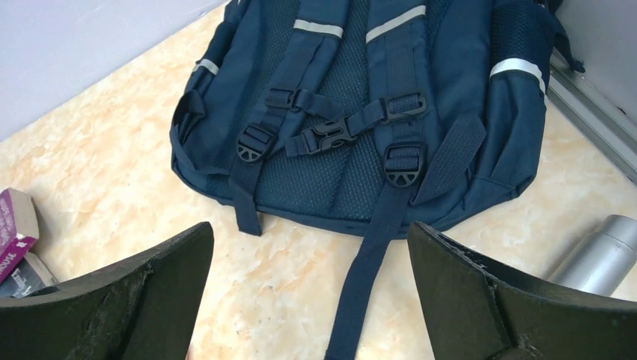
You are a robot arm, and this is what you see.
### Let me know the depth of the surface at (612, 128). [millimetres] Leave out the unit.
273

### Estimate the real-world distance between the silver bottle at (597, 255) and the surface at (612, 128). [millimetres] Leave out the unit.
124

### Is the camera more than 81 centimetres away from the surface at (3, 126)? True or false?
false

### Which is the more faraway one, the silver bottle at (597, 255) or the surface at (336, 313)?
surface at (336, 313)

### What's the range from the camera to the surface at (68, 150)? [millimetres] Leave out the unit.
509

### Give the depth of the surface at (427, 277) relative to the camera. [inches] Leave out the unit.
4.8

